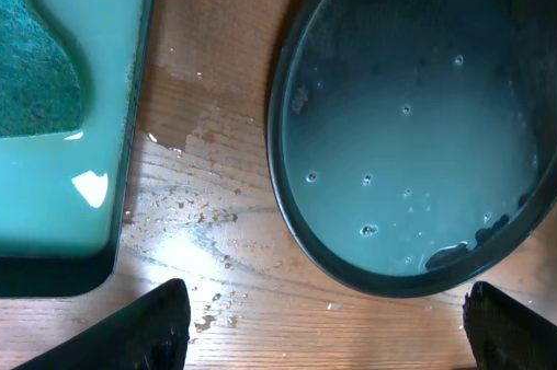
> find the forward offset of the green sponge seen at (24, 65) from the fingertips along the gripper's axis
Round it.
~12 cm
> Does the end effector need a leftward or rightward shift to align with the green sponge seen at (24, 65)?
Left
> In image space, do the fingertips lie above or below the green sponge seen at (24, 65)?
Below
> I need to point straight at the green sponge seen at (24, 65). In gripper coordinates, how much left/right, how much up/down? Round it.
Left 16 cm, then up 4 cm
